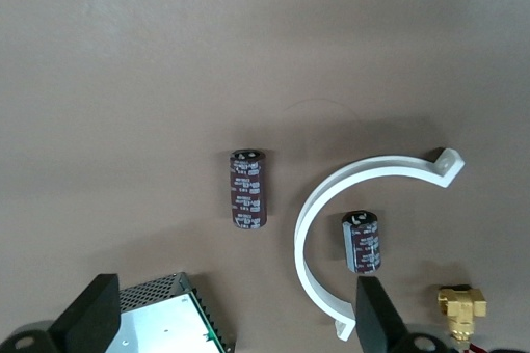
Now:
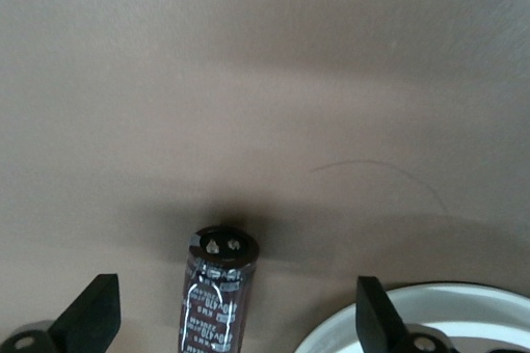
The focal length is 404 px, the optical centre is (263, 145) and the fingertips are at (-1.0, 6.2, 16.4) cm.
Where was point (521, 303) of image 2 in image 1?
[408, 159]
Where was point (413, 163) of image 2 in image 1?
[338, 96]
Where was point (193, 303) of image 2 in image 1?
[237, 187]
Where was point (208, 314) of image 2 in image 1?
[245, 191]
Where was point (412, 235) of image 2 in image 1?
[343, 134]
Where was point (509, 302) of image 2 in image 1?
[401, 159]
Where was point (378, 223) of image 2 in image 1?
[325, 131]
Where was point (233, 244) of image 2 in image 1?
[251, 154]
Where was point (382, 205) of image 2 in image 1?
[325, 121]
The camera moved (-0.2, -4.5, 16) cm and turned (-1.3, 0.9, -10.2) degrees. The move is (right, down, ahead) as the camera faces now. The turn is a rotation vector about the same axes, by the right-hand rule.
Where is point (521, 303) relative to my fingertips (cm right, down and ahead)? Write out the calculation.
Same point in image 1: (408, 159)
Lens distortion: small
Corrected for the turn = (408, 159) rotated by (1.3, -0.9, 10.2) degrees = (397, 175)
Disparity in y = 175 - 303 = -128 px
Pixels from centre = 175 - 145 = 30 px
Depth = (focal length × move down - pixels from centre × move ahead) / disparity = (404 × (-4.5) - 30 × 16) / (-128) = (-1818 - 480) / (-128) = -2298 / (-128) = 18.0 cm
Right of the camera = (x - centre x) × depth / focal length = (521 - 263) × 18.0 / 404 = 11.5 cm
Down from the camera = (y - centre y) × depth / focal length = (303 - 145) × 18.0 / 404 = 7.0 cm
Offset = (right, down, depth) - fingertips = (11.5, 7.0, 18.0) - (-1.0, 6.2, 16.4) = (12.5, 0.8, 1.6) cm
Would the fingertips close on that exact spot? no
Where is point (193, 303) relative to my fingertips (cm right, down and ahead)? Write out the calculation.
Same point in image 1: (237, 187)
Lens distortion: small
Corrected for the turn = (237, 187) rotated by (1.3, -0.9, 10.2) degrees = (224, 172)
Disparity in y = 172 - 303 = -131 px
Pixels from centre = 172 - 145 = 27 px
Depth = (focal length × move down - pixels from centre × move ahead) / disparity = (404 × (-4.5) - 27 × 16) / (-131) = (-1818 - 432) / (-131) = -2250 / (-131) = 17.2 cm
Right of the camera = (x - centre x) × depth / focal length = (193 - 263) × 17.2 / 404 = -3.0 cm
Down from the camera = (y - centre y) × depth / focal length = (303 - 145) × 17.2 / 404 = 6.7 cm
Offset = (right, down, depth) - fingertips = (-3.0, 6.7, 17.2) - (-1.0, 6.2, 16.4) = (-2.0, 0.5, 0.8) cm
Would the fingertips close on that exact spot? maybe
